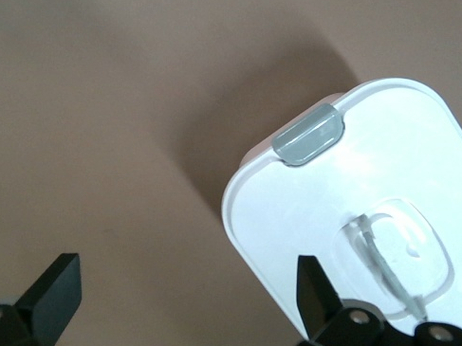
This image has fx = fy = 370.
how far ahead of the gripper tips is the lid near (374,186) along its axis 0.182 m.
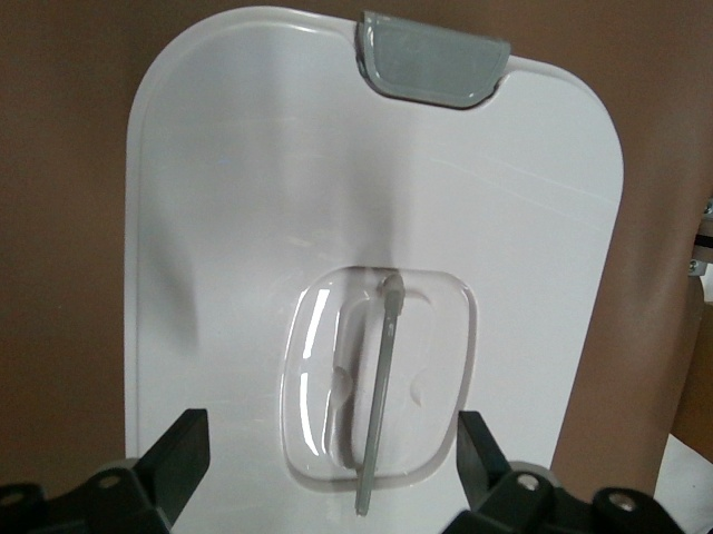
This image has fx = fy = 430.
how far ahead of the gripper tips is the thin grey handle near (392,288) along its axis 0.044 m.
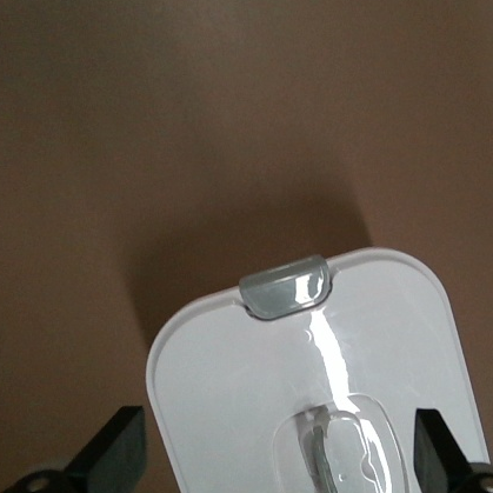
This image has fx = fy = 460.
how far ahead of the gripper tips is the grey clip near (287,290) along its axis 0.167 m.
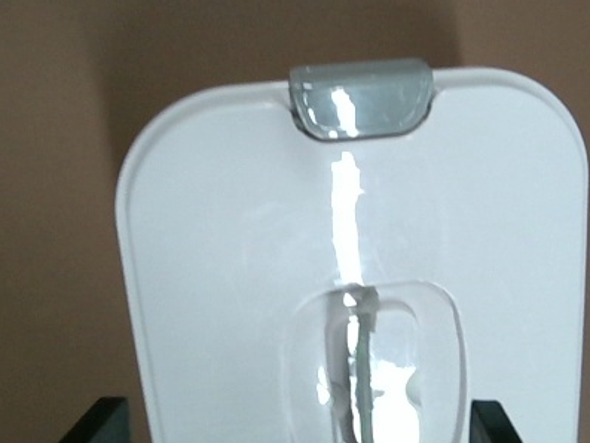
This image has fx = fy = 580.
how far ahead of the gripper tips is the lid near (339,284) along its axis 0.126 m.
